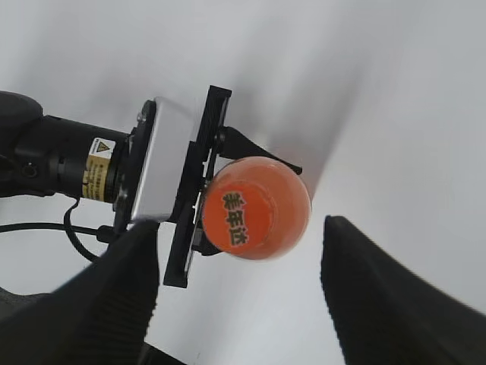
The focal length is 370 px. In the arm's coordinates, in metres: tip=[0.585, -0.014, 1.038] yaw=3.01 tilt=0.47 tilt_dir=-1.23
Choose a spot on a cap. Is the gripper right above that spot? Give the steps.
Cap: at (237, 214)
Going straight down, the gripper lands at: (256, 230)
Offset right in the image ≈ -0.008 m
Offset up in the image ≈ 0.007 m
Image right, in the arm's axes = (cos(yaw), sin(yaw)) = (cos(3.01), sin(3.01)) = (-0.991, 0.131)
Image up, in the arm's axes = (-sin(yaw), cos(yaw)) = (-0.131, -0.991)
Move = offset right × image right + offset up × image up = -0.008 × (-0.991, 0.131) + 0.007 × (-0.131, -0.991) = (0.007, -0.008) m
Target = tip + move = (0.585, -0.014) + (0.007, -0.008) = (0.592, -0.022) m
Distance to move = √(0.007² + (-0.008)²) = 0.011 m
Lined up (within 0.02 m)? 0.011 < 0.02, so yes
